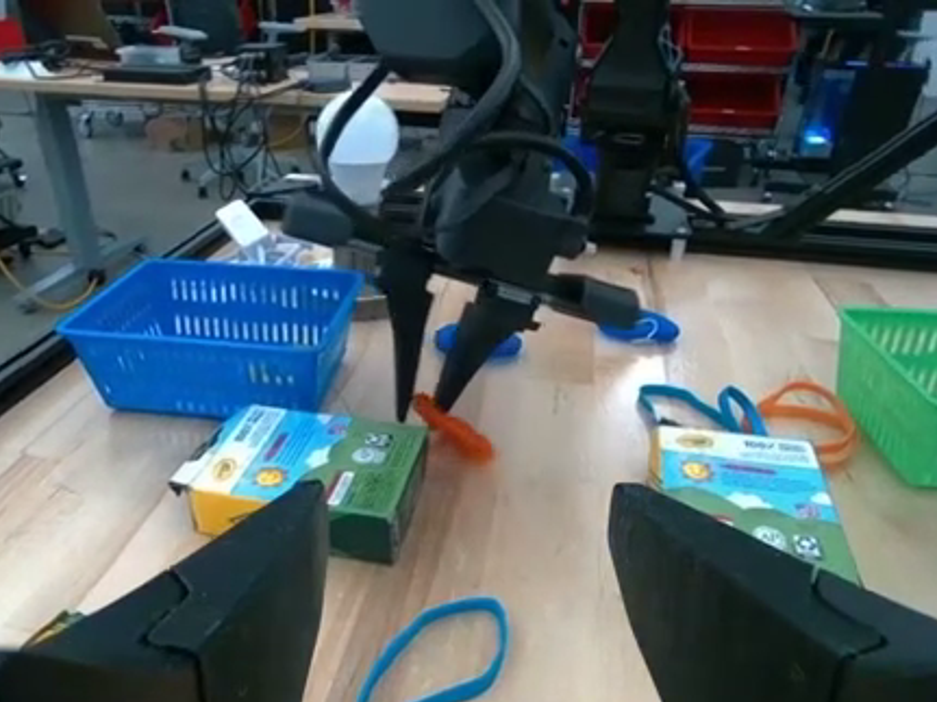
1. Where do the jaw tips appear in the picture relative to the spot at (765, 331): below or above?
below
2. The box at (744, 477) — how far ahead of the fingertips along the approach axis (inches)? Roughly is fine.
8
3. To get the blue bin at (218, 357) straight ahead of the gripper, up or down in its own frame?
down
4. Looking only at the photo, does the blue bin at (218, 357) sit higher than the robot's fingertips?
yes
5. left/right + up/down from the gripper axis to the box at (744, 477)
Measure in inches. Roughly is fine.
right 6 / down 3
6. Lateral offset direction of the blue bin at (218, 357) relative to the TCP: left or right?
left
